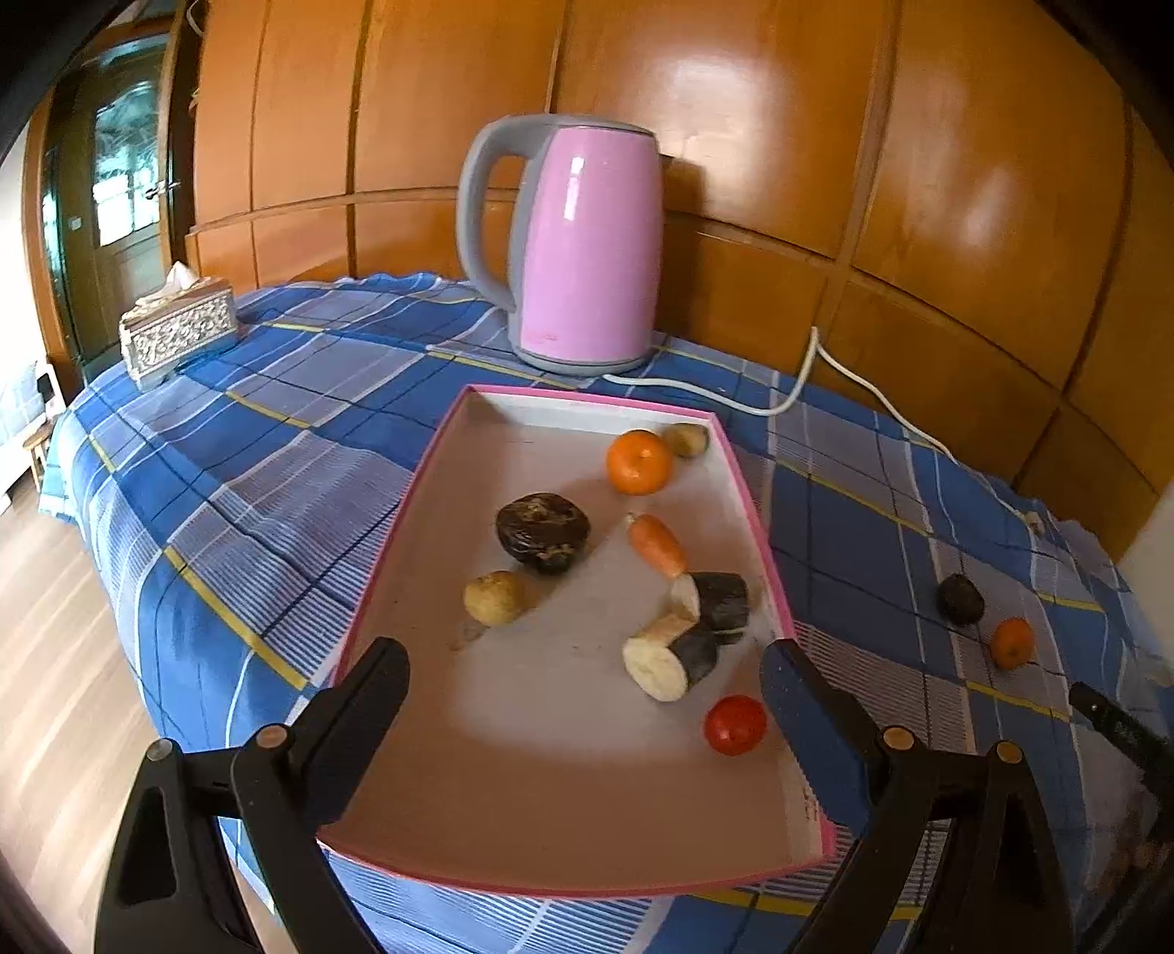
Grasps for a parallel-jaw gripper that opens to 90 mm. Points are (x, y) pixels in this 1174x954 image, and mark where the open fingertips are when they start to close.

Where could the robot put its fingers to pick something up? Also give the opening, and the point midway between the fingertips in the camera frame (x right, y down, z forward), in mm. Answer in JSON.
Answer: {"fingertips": [[424, 619], [569, 611]], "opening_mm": 68, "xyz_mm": [-40, 48, 202]}

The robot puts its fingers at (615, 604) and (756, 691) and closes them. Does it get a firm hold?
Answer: Yes

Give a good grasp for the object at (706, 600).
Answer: [[640, 611], [741, 678]]

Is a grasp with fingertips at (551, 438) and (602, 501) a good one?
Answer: No

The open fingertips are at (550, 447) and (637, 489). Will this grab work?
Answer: No

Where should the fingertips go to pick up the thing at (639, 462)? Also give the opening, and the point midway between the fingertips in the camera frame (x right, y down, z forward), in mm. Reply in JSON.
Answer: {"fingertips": [[590, 458], [683, 500]], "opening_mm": 67, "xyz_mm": [33, -20, 284]}

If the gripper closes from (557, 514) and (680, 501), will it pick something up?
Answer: No

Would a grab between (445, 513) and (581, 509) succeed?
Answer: No

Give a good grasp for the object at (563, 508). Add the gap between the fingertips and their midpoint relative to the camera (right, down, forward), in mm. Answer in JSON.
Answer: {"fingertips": [[484, 545], [599, 545]], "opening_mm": 62, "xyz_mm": [-22, 18, 237]}

